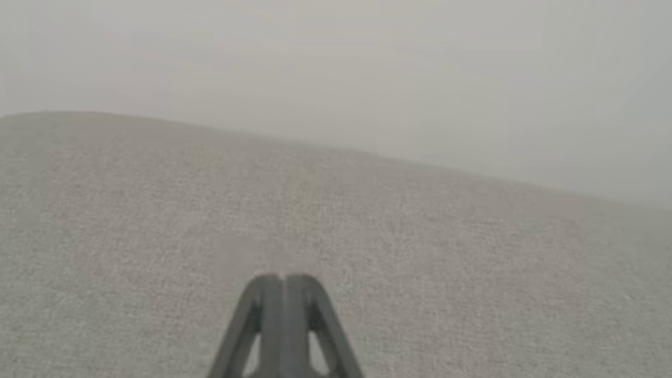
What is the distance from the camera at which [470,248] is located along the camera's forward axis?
1.185ft

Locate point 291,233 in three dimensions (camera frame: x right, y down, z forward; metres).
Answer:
(-0.026, 0.025, 0.356)

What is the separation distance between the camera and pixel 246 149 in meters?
0.44

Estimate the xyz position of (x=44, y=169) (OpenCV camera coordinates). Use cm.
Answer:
(-18.9, -1.3, 39.4)

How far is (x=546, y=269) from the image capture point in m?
0.35

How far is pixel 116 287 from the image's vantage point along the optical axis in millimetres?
298

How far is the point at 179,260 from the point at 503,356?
0.544ft

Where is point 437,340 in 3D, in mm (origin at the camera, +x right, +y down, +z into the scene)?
(47, 71, 298)

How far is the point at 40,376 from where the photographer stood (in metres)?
0.25

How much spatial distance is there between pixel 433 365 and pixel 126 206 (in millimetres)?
197

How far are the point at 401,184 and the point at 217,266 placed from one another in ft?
0.48

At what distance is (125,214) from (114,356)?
0.374ft

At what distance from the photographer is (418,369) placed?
0.28 m

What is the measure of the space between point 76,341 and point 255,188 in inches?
6.19

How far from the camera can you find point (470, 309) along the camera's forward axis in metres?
0.32

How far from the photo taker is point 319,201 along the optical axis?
0.39 meters

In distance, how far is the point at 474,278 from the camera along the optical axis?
1.111 feet

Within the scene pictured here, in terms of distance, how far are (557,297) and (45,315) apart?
0.824 feet
